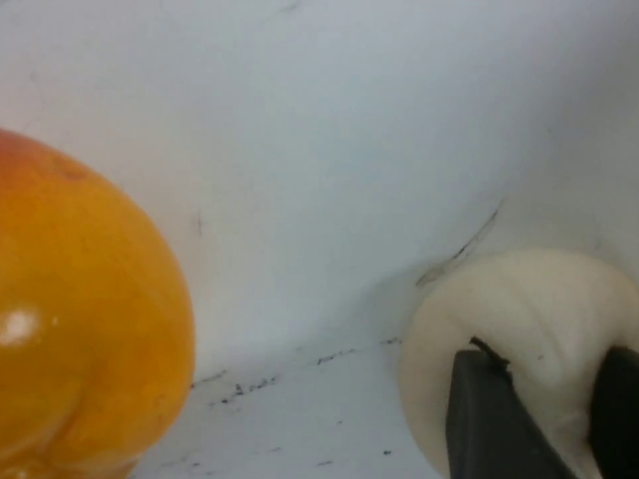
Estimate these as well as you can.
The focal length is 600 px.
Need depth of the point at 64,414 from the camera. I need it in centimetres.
It's 8.7 centimetres away.
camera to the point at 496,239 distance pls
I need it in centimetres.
13.4 centimetres.
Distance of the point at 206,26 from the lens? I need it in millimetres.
Somewhere near 128 millimetres.
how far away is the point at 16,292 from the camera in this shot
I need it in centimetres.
Somewhere near 8.2 centimetres.
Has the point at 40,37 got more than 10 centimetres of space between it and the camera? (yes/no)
Yes.
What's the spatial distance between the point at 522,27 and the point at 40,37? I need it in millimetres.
I'd say 102 millimetres.
